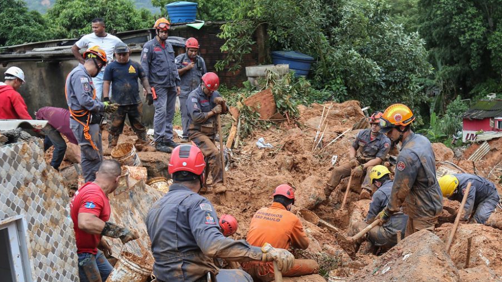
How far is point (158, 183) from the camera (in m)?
8.297
